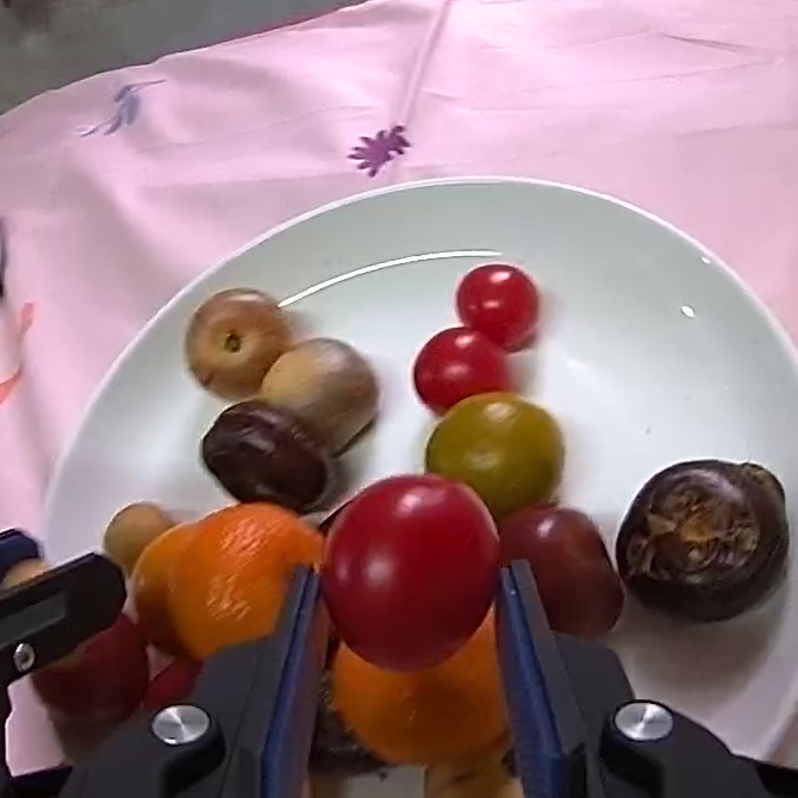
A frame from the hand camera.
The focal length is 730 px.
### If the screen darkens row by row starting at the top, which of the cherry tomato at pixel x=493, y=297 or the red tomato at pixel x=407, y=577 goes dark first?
the cherry tomato

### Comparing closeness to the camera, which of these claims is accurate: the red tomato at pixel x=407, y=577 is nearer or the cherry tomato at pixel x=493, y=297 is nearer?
the red tomato is nearer

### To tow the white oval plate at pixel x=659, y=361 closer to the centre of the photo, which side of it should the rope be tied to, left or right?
left

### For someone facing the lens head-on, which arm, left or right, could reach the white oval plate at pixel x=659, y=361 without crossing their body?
left

